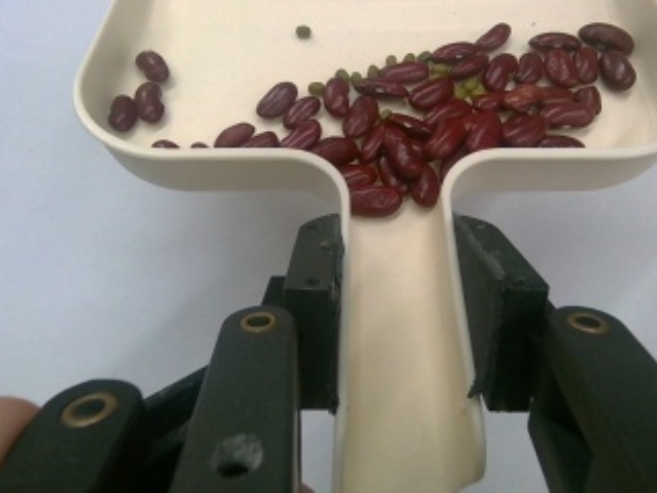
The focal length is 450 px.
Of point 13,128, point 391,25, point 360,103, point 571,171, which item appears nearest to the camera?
point 571,171

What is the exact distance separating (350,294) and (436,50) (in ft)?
0.298

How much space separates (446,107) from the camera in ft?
0.401

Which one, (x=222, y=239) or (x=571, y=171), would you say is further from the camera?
(x=222, y=239)

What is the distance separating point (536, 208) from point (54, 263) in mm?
204

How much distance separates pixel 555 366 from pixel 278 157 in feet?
0.211

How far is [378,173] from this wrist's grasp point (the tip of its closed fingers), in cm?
2.1

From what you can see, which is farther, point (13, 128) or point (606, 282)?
point (13, 128)

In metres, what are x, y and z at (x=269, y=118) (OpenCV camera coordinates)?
(-0.017, -0.037, 0.130)

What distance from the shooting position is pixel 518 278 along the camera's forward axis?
7.0 centimetres

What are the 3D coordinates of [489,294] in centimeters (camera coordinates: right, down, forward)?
(2.7, 0.8, 7.3)

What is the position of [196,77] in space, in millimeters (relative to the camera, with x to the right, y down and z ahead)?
(-42, -54, 144)

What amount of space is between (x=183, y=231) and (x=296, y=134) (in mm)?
95

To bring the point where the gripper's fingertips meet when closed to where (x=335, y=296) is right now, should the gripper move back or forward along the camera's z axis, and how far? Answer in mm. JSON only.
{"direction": "back", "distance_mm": 33}

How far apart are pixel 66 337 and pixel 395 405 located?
0.140 m

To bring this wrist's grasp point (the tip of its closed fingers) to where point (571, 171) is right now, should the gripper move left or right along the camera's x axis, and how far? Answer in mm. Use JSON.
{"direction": "right", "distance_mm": 40}

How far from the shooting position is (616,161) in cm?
9.3

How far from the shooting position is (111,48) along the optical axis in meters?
0.132

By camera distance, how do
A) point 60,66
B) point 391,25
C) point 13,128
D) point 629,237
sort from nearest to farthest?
point 391,25
point 629,237
point 13,128
point 60,66

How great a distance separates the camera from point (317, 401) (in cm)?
7.4

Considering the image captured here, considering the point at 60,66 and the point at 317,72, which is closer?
the point at 317,72

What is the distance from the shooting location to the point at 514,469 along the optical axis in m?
0.140

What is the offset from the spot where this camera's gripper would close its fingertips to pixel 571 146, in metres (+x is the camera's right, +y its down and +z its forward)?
(0.050, -0.029, 0.005)

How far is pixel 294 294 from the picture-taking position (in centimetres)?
7.3

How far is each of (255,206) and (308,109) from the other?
79 millimetres

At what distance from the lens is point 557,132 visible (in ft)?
0.406

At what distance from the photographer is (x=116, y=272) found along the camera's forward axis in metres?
0.185
